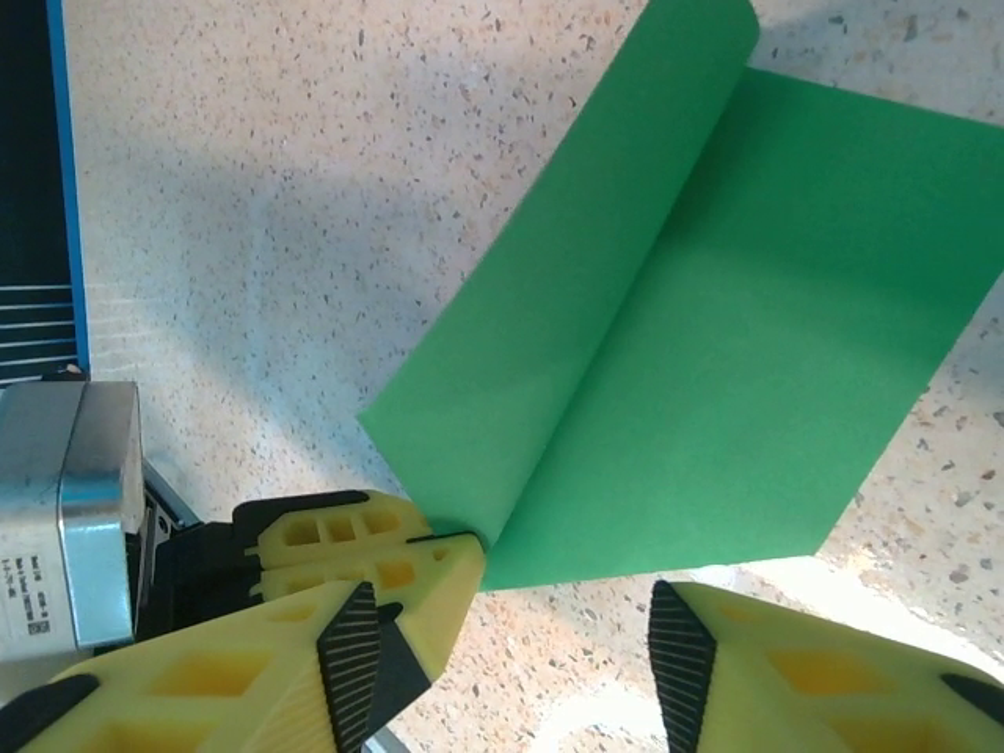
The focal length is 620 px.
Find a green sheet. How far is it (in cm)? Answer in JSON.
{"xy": [636, 399], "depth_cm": 17.3}
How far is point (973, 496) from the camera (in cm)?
12.4
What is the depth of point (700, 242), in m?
0.15
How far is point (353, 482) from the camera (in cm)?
28.1
